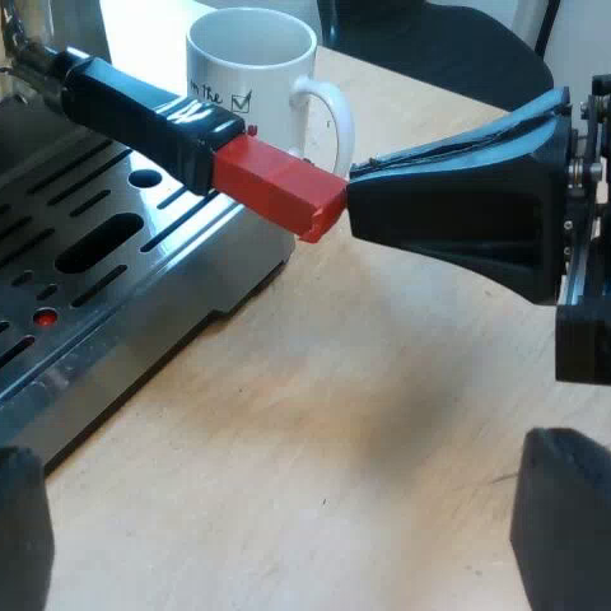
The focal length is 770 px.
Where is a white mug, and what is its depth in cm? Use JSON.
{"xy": [252, 88], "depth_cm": 45.7}
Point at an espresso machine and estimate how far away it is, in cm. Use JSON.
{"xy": [28, 264], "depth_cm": 37.5}
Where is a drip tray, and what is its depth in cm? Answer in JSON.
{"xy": [0, 331], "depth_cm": 34.9}
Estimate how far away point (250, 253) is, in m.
0.420
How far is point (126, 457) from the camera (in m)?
0.368
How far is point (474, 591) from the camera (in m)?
0.332
